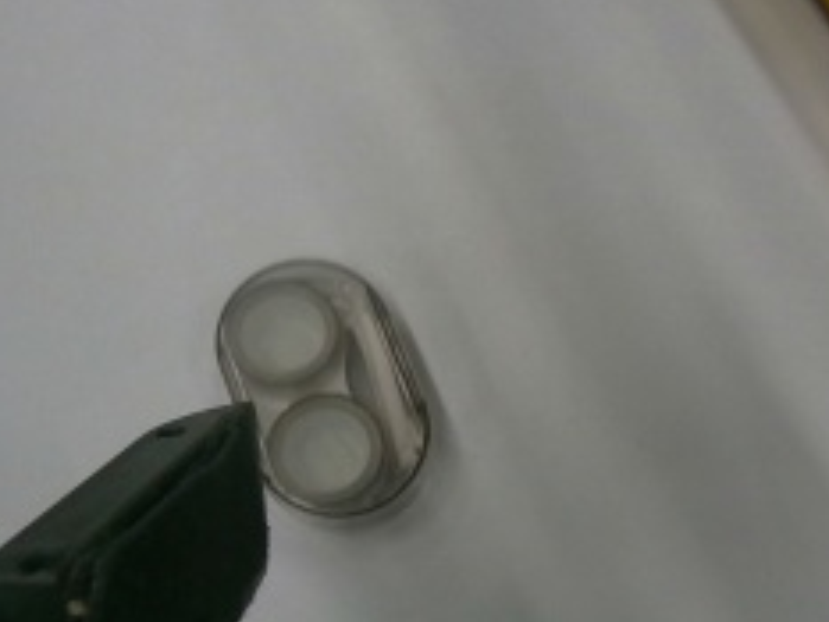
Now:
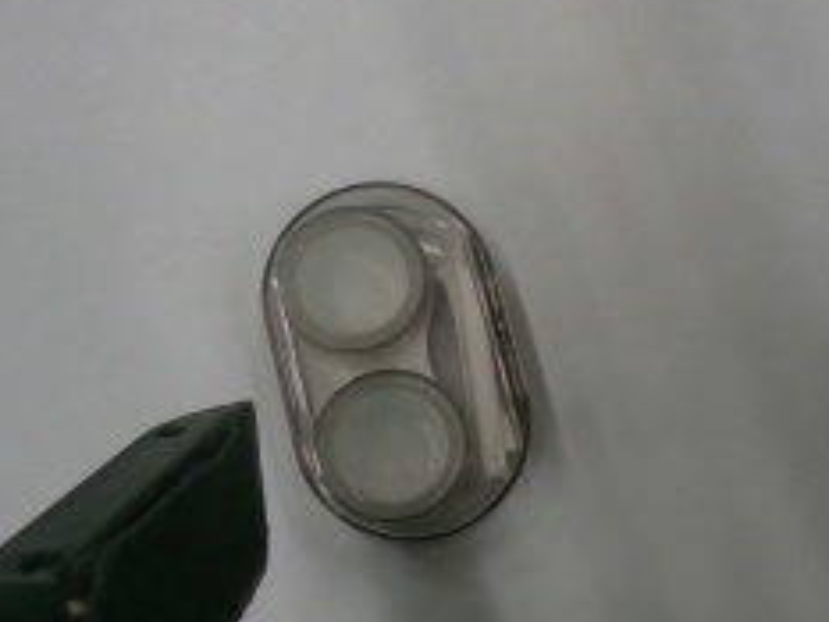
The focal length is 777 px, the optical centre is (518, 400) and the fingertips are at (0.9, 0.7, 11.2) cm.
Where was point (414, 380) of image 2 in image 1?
[338, 399]
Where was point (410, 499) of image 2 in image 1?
[342, 487]
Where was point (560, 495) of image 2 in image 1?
[460, 477]
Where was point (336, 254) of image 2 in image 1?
[268, 315]
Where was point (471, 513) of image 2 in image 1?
[389, 493]
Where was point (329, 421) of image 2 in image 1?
[276, 438]
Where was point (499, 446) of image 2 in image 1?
[408, 443]
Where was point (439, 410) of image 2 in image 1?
[359, 420]
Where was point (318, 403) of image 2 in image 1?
[266, 426]
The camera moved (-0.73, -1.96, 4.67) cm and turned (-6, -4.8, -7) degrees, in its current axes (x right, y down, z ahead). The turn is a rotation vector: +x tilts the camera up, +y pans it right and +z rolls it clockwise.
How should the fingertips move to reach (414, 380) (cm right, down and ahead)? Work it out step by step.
Match in image 1: (338, 399)
Lens distortion: small
Corrected for the turn = (338, 399) rotated by (6, 4.8, 7) degrees = (411, 300)
Parallax in y = 300 - 380 = -80 px
Pixels from centre = 300 - 400 = -100 px
Depth = (focal length · move down - pixels from centre · move ahead) / parallax = (777 · (-1.96) - (-100) · 4.67) / (-80) = (-1522.92 - (-467)) / (-80) = -1055.92 / (-80) = 13.2 cm
Right of the camera = (x - centre x) · depth / focal length = (414 - 518) · 13.2 / 777 = -1.8 cm
Down from the camera = (y - centre y) · depth / focal length = (380 - 400) · 13.2 / 777 = -0.3 cm
Offset = (right, down, depth) - fingertips = (-1.8, -0.3, 13.2) - (0.9, 0.7, 11.2) = (-2.7, -1.0, 2.0) cm
Between the fingers? no
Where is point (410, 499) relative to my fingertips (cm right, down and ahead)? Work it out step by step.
Match in image 1: (342, 487)
Lens distortion: small
Corrected for the turn = (342, 487) rotated by (6, 4.8, 7) degrees = (406, 387)
Parallax in y = 387 - 499 = -112 px
Pixels from centre = 387 - 400 = -13 px
Depth = (focal length · move down - pixels from centre · move ahead) / parallax = (777 · (-1.96) - (-13) · 4.67) / (-112) = (-1522.92 - (-60.71)) / (-112) = -1462.21 / (-112) = 13.1 cm
Right of the camera = (x - centre x) · depth / focal length = (410 - 518) · 13.1 / 777 = -1.8 cm
Down from the camera = (y - centre y) · depth / focal length = (499 - 400) · 13.1 / 777 = 1.7 cm
Offset = (right, down, depth) - fingertips = (-1.8, 1.7, 13.1) - (0.9, 0.7, 11.2) = (-2.7, 1.0, 1.9) cm
Between the fingers? maybe
